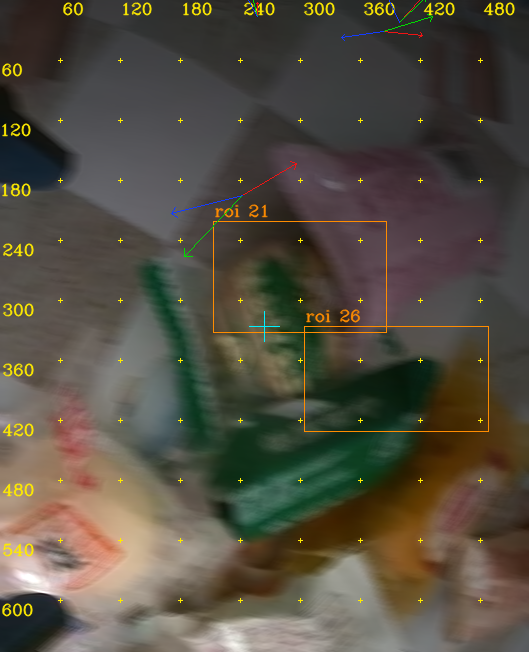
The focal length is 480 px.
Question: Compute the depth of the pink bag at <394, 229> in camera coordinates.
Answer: 13.1 cm

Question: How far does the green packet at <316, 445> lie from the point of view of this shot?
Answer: 13.7 cm

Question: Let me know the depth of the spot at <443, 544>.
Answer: 15.1 cm

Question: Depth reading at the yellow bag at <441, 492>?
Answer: 15.0 cm

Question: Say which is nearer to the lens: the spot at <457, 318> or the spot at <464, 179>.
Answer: the spot at <464, 179>

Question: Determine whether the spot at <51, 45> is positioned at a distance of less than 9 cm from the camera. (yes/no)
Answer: no

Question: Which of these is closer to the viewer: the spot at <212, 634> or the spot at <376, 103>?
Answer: the spot at <212, 634>

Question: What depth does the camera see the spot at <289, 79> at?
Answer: 16.8 cm

